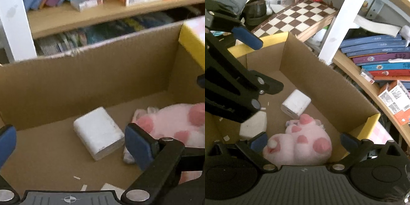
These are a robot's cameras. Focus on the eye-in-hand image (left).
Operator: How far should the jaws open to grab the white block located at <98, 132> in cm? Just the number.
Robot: 4.4
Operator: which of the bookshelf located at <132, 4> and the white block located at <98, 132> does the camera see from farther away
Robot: bookshelf
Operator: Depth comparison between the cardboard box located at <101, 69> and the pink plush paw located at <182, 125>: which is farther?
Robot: cardboard box
